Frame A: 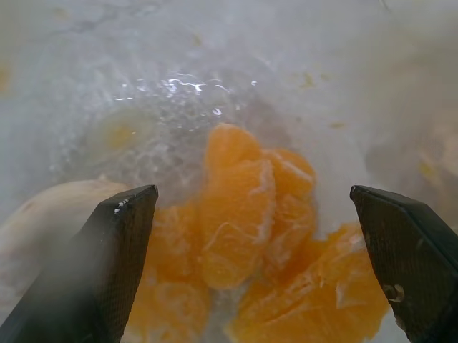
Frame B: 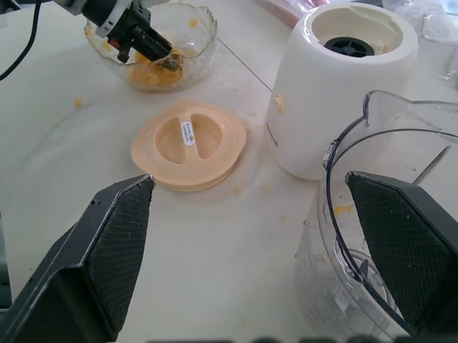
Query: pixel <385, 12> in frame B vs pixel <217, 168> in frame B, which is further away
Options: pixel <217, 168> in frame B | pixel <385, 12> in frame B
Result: pixel <217, 168> in frame B
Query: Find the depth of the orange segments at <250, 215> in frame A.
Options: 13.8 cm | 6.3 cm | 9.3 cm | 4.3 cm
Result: 9.3 cm
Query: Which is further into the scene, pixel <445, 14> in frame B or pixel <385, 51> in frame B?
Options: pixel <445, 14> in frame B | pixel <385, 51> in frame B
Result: pixel <445, 14> in frame B
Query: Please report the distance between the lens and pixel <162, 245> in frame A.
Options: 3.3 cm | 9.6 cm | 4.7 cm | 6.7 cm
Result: 9.6 cm
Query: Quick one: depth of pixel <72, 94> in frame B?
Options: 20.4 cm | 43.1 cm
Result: 43.1 cm
